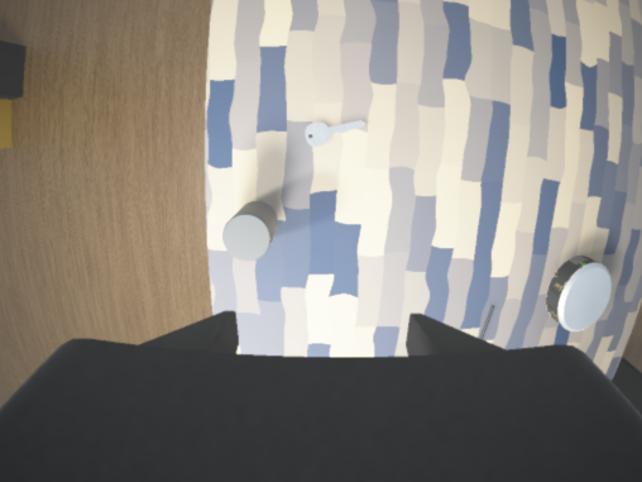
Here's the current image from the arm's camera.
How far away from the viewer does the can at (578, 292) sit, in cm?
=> 32.1 cm
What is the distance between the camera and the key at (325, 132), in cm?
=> 30.3 cm
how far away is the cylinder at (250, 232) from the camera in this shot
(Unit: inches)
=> 10.6 in
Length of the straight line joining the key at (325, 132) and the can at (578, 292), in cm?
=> 31.4 cm
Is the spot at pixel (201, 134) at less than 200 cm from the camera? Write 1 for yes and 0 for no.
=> 1
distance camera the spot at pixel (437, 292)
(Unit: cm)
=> 35.2 cm
